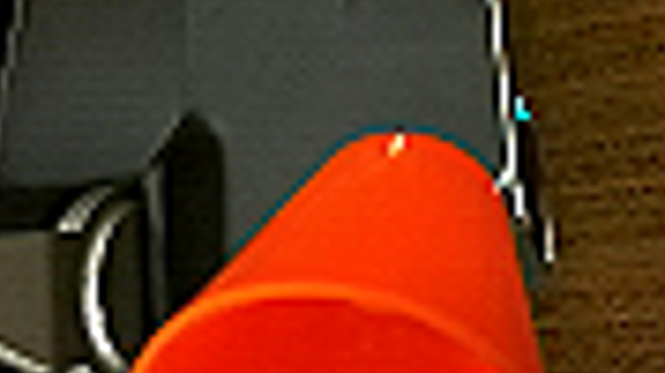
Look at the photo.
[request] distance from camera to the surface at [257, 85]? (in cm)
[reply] 48.2 centimeters
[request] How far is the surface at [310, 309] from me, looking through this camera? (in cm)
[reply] 14.7 centimeters
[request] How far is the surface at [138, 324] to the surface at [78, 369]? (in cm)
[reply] 3.8 centimeters
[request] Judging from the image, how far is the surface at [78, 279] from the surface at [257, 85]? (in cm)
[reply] 17.0 centimeters
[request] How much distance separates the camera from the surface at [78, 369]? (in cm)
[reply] 41.6 centimeters
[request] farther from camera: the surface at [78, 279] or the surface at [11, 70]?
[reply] the surface at [11, 70]
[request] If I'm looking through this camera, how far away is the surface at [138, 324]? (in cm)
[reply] 43.0 centimeters
